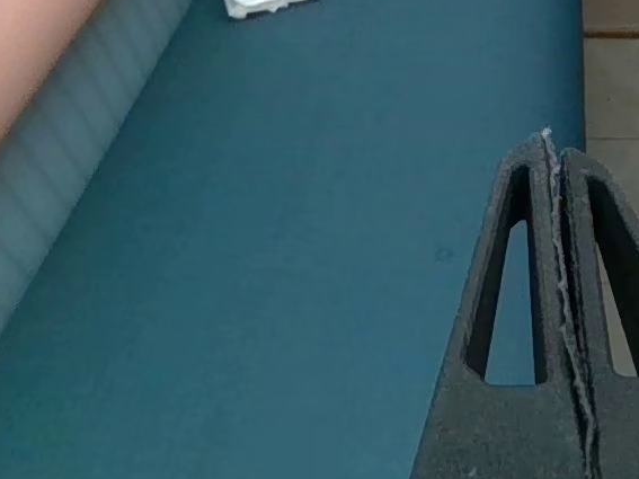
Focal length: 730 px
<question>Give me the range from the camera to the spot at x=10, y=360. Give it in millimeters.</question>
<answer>The camera is 751 millimeters from the spot at x=10, y=360.</answer>
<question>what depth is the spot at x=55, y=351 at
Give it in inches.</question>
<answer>About 29.2 inches from the camera.</answer>
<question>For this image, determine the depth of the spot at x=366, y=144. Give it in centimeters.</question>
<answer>I'd estimate 81.4 centimeters.</answer>
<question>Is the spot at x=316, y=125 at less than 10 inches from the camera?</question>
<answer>no</answer>
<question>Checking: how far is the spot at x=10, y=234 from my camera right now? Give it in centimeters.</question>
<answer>Maybe 80.8 centimeters.</answer>
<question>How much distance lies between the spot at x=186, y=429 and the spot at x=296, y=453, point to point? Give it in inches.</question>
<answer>It's about 3.9 inches.</answer>
